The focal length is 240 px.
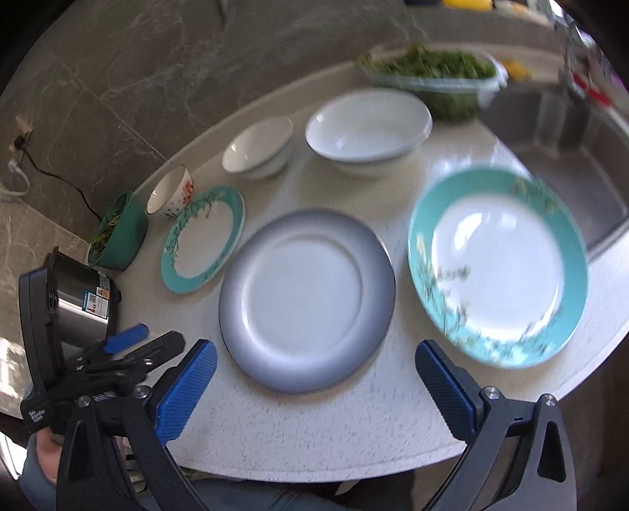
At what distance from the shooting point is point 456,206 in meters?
0.22

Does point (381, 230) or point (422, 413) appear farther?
point (381, 230)

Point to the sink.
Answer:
[562,134]

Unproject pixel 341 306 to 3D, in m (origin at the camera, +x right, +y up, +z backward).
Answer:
(0.027, -0.039, -0.238)

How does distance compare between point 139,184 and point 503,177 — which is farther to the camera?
point 139,184

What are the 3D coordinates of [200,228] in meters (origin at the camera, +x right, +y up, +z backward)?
(-0.192, 0.066, -0.369)

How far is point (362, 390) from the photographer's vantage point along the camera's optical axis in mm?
198

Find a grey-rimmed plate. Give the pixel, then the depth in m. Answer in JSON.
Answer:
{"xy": [307, 301], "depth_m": 0.255}

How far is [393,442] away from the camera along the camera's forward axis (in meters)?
0.17

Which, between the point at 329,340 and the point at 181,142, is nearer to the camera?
the point at 329,340

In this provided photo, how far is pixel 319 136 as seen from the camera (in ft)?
1.05

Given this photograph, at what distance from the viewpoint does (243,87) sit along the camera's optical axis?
0.35 m

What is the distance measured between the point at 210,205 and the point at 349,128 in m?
0.26

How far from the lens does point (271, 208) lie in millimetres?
328

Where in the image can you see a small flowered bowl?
[171, 193]

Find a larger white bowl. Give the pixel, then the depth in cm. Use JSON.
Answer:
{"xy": [368, 128], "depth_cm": 31.7}

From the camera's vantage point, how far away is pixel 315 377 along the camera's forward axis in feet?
0.71

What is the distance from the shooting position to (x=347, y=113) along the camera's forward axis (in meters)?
0.34

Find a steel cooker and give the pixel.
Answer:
(83, 299)

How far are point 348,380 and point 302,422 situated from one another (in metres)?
0.06

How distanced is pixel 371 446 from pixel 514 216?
0.28 m

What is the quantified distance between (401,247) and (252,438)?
264mm
